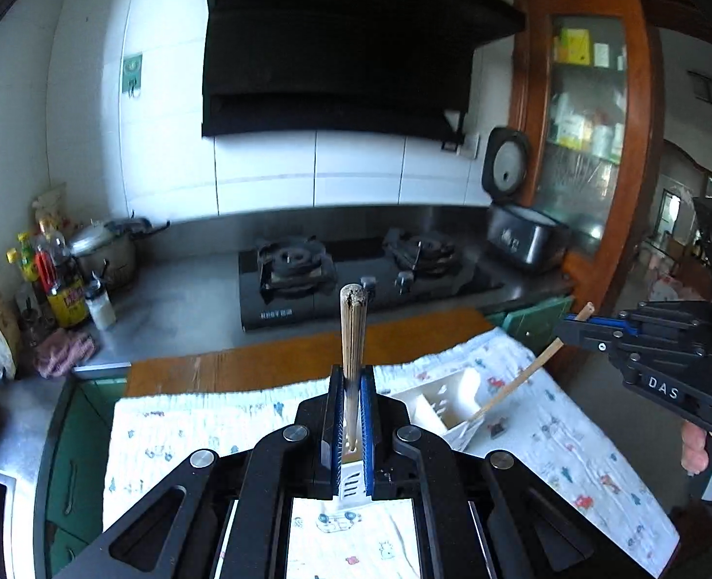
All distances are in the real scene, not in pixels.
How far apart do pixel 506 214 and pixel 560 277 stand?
33.7 centimetres

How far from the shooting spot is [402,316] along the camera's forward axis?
688 mm

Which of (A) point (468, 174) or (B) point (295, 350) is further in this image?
(A) point (468, 174)

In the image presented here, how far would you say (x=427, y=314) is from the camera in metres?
0.70

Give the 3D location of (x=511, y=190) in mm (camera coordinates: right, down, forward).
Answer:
(629, -405, 1056)

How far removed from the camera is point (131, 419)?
35.1cm

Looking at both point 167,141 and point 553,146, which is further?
point 553,146

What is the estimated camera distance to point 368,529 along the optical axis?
0.27 metres

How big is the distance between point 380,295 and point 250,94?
2.256 ft

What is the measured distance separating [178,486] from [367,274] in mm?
808

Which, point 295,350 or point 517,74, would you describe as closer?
point 295,350

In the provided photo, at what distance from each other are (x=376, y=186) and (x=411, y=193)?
0.501ft

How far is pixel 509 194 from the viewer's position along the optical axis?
41.89 inches

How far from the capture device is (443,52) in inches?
29.77

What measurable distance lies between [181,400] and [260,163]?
2.437ft

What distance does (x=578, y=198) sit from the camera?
3.008ft

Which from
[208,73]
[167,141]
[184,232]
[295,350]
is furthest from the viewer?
[184,232]

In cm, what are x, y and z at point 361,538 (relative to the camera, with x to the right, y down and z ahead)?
(0.7, 28.5, 25.8)

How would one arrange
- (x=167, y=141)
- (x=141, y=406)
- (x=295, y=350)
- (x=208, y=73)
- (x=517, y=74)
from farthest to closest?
(x=517, y=74) → (x=167, y=141) → (x=208, y=73) → (x=295, y=350) → (x=141, y=406)

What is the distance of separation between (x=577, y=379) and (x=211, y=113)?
184.8 centimetres

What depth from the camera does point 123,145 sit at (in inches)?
25.63

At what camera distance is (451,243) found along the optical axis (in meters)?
0.94

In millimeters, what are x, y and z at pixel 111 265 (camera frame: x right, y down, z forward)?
(-684, -74, 639)
